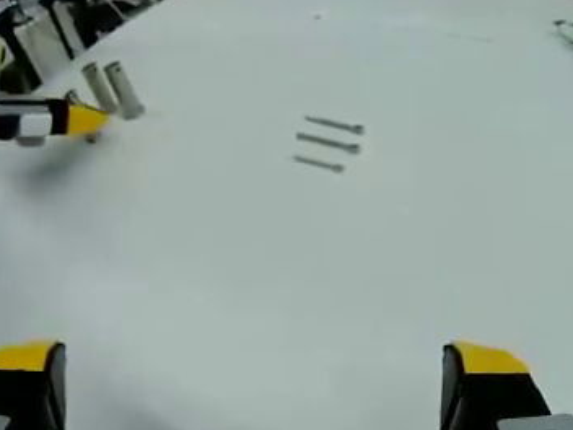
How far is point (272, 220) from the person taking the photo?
222mm

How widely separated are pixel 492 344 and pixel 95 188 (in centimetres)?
31.6

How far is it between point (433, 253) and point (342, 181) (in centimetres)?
8.1

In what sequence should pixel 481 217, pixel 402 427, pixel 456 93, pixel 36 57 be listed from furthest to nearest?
pixel 36 57
pixel 456 93
pixel 481 217
pixel 402 427

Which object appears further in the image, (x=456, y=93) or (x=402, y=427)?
(x=456, y=93)

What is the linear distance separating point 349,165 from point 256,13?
1.337 ft

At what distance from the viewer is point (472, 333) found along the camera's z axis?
6.14 inches

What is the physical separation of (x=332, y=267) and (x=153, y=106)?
271mm

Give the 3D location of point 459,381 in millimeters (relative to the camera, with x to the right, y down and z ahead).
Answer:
(40, 38, 64)

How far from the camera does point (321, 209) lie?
22.3cm

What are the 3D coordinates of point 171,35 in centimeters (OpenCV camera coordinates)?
(-18.8, -30.6, 50.6)

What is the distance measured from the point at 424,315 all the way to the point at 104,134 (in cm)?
34.1

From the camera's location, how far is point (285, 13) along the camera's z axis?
0.485 meters

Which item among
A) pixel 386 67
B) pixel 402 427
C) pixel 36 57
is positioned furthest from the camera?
pixel 36 57

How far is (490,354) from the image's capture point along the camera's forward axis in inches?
2.79

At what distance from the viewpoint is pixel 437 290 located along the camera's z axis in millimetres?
175

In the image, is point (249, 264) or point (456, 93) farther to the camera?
point (456, 93)

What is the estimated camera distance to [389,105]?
287 mm

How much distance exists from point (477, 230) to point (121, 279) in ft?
0.758

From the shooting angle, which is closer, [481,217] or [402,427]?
[402,427]

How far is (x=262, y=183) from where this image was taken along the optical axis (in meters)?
0.245

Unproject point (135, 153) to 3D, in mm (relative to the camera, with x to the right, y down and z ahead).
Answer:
(-138, -56, 293)

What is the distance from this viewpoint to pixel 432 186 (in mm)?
222
